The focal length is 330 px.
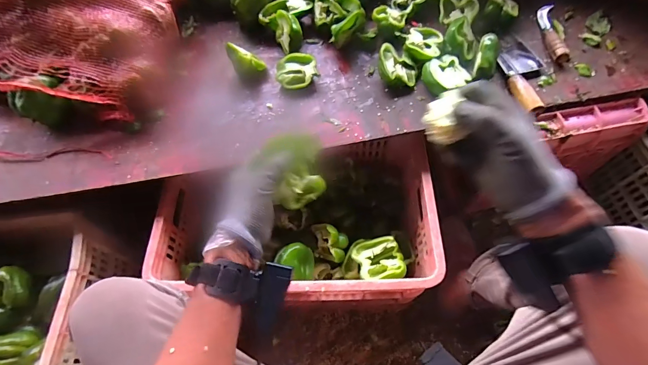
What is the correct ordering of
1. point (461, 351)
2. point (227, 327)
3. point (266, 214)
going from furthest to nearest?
point (461, 351)
point (266, 214)
point (227, 327)

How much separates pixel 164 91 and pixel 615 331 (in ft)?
2.484

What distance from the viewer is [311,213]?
2.361ft

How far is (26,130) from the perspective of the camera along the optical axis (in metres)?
0.648

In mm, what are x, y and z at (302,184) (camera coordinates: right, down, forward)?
(-28, 3, 425)

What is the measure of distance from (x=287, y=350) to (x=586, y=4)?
101.7 centimetres

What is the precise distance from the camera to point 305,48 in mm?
738

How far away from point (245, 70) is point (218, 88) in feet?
0.251

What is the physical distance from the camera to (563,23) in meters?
0.728

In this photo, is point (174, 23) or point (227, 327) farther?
point (174, 23)

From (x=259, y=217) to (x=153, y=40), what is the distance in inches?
19.14

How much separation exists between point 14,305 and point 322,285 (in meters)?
0.559

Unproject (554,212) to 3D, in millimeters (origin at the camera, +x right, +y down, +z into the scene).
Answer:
(206, 27, 297)

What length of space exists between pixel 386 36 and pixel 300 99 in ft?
0.761

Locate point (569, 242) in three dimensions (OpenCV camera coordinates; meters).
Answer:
(0.210, 0.052, 0.285)

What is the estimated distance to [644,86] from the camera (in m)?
0.628

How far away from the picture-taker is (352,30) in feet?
2.300

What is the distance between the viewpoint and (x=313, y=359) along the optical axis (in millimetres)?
757

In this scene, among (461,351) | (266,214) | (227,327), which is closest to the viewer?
(227,327)

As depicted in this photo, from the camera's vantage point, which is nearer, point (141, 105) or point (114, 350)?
point (114, 350)

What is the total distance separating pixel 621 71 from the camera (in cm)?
64.3

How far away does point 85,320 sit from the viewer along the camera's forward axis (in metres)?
0.369

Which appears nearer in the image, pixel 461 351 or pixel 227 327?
pixel 227 327
